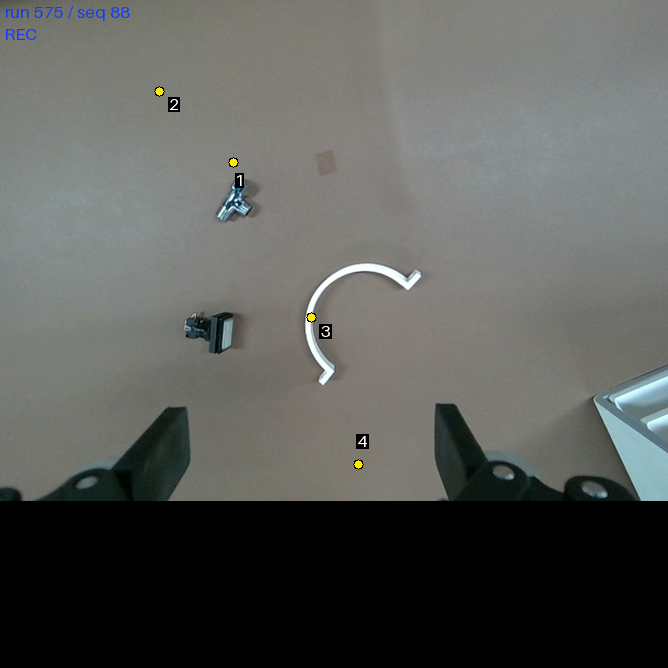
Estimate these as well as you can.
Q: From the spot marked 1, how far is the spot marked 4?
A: 17.9 inches
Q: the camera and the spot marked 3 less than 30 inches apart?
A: yes
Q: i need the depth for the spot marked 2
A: 22.3 inches
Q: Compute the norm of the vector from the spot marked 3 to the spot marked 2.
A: 14.4 inches
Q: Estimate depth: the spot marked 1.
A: 22.3 inches
